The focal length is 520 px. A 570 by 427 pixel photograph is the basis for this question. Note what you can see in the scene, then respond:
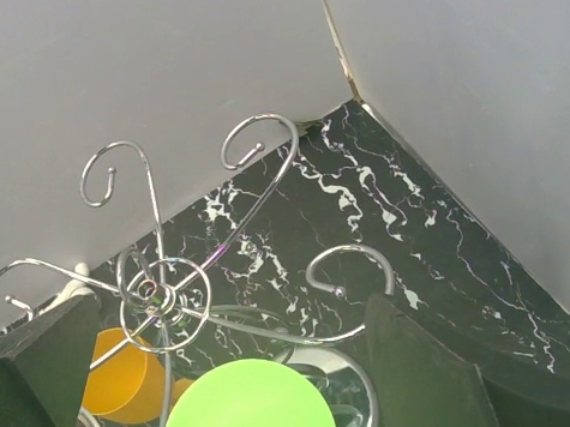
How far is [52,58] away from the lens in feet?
1.75

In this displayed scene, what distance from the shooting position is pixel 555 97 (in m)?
0.32

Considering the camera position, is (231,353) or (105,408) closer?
(105,408)

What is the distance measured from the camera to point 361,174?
688 mm

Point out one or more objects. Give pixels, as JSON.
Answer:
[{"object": "orange glass", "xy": [124, 383]}]

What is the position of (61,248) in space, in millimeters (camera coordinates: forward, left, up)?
(702, 313, -50)

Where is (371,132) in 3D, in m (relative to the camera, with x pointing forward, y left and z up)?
(0.719, -0.114, 0.108)

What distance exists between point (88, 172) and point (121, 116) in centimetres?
7.9

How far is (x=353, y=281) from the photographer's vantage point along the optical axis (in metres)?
0.61

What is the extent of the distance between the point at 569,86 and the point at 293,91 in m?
0.45

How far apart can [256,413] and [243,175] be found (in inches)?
21.60

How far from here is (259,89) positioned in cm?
68.8

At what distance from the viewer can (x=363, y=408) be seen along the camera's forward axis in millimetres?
530

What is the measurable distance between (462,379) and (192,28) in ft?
1.86

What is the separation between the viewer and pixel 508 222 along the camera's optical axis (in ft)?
1.72

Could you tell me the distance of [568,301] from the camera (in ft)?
1.67

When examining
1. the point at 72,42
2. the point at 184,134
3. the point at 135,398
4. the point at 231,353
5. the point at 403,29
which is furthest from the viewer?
the point at 184,134

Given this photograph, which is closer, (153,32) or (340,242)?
(153,32)
